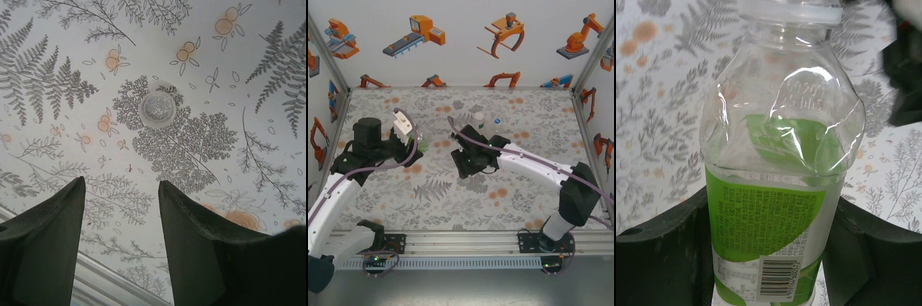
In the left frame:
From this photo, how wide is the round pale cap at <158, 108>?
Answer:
roughly 3.4 cm
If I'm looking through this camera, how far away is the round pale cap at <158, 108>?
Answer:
roughly 23.1 cm
